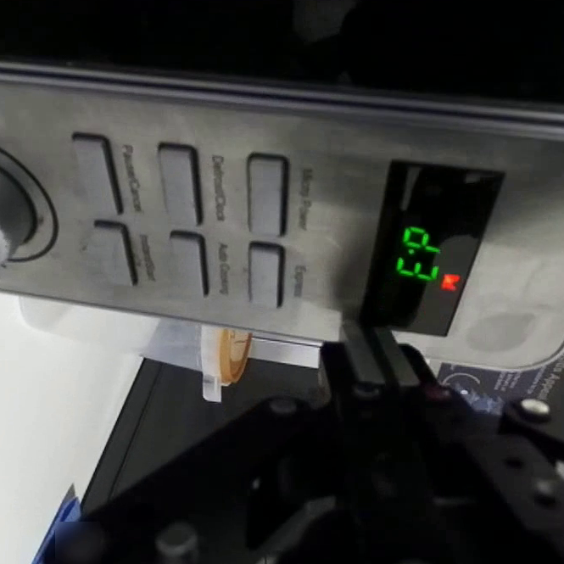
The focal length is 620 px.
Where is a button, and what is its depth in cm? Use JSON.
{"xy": [268, 166], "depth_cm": 14.3}
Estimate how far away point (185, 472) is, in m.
0.101
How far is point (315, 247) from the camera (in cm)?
15.9
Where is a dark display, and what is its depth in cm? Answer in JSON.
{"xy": [438, 200], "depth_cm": 14.1}
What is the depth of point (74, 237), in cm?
17.5
